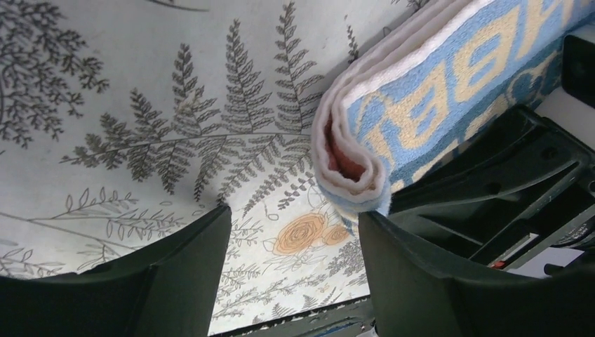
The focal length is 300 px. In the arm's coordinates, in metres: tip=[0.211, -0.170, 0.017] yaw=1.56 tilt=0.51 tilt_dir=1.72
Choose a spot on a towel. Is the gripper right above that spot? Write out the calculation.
Towel: at (465, 62)
Spot straight below the gripper: (278, 189)
Gap right in the image: about 0.093 m
Gap up in the image: about 0.056 m
Image right, in the arm's axes = (cos(yaw), sin(yaw)) = (cos(1.56), sin(1.56)) = (0.011, 1.000)
Image up, in the arm's axes = (-sin(yaw), cos(yaw)) = (-1.000, 0.011)
Move = gap right * image right + gap up * image up = 0.093 * (0.011, 1.000) + 0.056 * (-1.000, 0.011) = (-0.055, 0.094) m
Target = tip + move = (0.211, -0.170) + (-0.055, 0.094) = (0.156, -0.076) m
Distance to move = sqrt((-0.055)^2 + 0.094^2) = 0.109 m
Lined up (within 0.02 m)? 0.109 >= 0.02, so no
